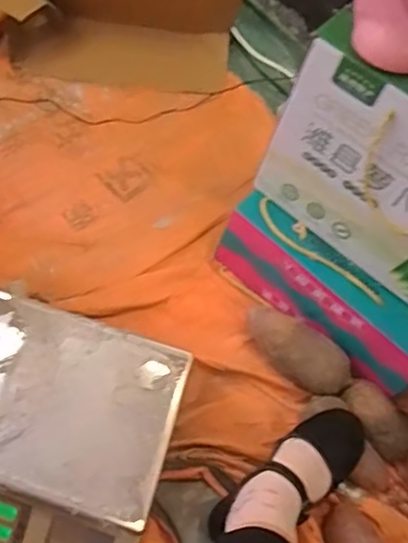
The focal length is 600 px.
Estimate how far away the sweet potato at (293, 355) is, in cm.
86.3
